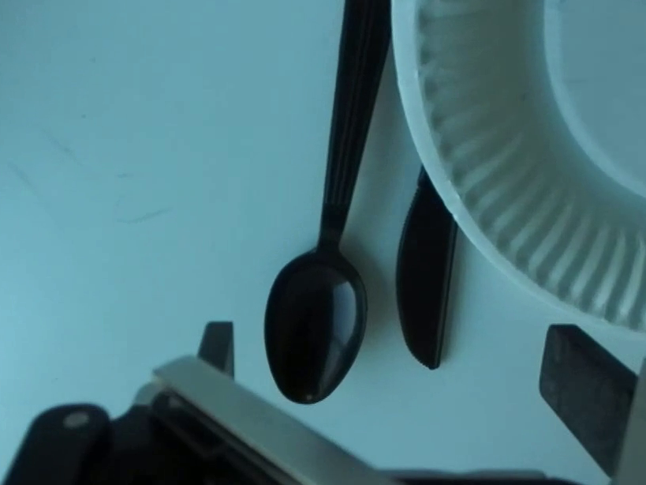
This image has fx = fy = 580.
Input: How far does the black knife at (426,283) lie from the point of view of this shot?
Output: 20.8 centimetres
Input: How far does the white paper plate at (483,164) sit from the black spoon at (315,326)?
Output: 7.9 centimetres
Input: Please determine whether the white paper plate at (483,164) is closer to the camera than the black spoon at (315,326).
Output: yep
Input: How far would I have to move to get from point (580,424) to the black knife at (426,283) in a straight line?
Output: 7.5 centimetres
